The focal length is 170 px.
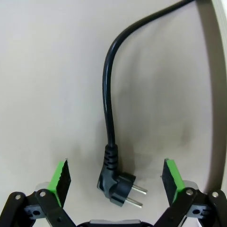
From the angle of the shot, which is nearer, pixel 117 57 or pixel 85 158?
pixel 117 57

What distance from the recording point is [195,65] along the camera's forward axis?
0.156 m

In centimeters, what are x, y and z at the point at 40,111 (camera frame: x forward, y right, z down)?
(17.1, -7.8, -0.2)

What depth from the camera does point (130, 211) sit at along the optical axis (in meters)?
0.191

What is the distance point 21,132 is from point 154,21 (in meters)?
0.186

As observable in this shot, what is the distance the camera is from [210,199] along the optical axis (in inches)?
3.32

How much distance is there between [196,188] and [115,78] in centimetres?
11.8

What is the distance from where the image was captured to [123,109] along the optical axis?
0.167m

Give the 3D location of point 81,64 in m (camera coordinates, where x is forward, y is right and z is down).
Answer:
(0.160, -0.031, -0.048)

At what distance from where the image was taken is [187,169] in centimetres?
17.7

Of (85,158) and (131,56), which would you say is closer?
(131,56)

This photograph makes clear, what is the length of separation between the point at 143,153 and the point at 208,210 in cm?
9.8

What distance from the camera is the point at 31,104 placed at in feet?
0.557

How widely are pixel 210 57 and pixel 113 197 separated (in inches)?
6.93

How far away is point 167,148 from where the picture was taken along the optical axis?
0.173m

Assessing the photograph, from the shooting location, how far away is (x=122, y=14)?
15.0cm
